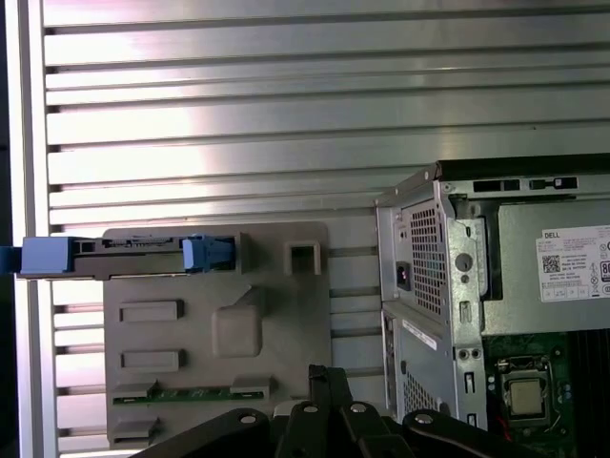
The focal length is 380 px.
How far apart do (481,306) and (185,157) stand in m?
0.296

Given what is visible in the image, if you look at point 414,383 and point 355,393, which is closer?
point 414,383

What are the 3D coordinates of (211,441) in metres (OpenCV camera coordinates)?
(-0.023, 0.051, 0.092)

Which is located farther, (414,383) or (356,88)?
(356,88)

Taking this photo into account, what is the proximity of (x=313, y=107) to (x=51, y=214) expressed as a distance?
0.919 feet

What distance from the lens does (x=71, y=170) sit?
1.217ft

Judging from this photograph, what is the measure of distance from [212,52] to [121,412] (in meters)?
0.363

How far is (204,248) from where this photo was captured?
22.4cm

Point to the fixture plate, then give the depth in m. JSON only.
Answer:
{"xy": [218, 334], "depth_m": 0.226}

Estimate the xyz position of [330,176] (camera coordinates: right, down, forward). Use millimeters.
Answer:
(25, -56, 377)

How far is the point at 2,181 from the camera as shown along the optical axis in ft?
1.257

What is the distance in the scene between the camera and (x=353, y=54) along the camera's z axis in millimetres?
381

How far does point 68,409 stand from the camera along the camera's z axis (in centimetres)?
36.2

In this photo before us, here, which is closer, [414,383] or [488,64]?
[414,383]

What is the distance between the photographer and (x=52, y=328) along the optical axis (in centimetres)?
36.5

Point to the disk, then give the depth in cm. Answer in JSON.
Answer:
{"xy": [123, 256], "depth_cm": 21.7}

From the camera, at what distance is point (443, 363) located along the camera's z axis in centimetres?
21.4

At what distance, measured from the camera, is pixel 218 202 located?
37.3 cm

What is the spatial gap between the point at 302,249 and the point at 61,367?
0.865 ft
